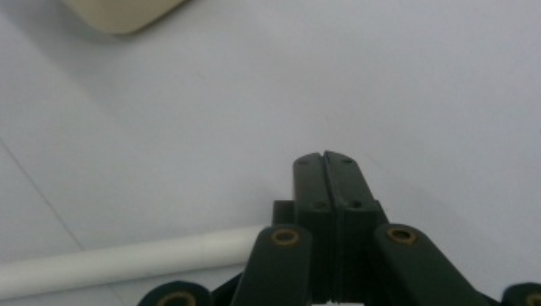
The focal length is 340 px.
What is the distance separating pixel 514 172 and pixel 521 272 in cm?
4.2

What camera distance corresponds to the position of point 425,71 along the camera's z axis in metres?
0.166

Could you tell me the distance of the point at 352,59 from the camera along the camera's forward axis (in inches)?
6.77

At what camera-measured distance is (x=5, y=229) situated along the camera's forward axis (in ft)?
0.479

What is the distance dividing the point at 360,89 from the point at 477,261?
9.0 cm

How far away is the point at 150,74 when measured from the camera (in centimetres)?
17.6

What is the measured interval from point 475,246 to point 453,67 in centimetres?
8.9

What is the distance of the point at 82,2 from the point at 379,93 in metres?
0.143

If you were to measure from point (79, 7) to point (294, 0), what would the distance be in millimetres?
107

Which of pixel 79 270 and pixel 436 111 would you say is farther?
pixel 436 111

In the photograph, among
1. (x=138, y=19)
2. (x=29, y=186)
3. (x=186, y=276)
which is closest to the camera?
(x=186, y=276)

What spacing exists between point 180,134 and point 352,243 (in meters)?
0.107

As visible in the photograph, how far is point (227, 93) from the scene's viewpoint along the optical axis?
16.8cm

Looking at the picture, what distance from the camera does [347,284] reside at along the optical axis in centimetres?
7.5

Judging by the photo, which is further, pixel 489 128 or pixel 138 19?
pixel 138 19

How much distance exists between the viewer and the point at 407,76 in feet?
0.542

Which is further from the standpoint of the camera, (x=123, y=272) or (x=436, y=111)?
(x=436, y=111)

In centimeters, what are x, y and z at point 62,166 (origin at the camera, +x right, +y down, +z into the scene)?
(-9.2, 0.6, 15.7)

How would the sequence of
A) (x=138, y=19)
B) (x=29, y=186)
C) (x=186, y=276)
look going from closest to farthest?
(x=186, y=276), (x=29, y=186), (x=138, y=19)

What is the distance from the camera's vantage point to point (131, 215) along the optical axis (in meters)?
0.145

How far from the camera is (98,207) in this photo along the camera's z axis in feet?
0.483

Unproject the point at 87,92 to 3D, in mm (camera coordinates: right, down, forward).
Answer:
(-89, -30, 174)

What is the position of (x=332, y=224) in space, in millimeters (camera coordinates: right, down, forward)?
(14, 16, 75)
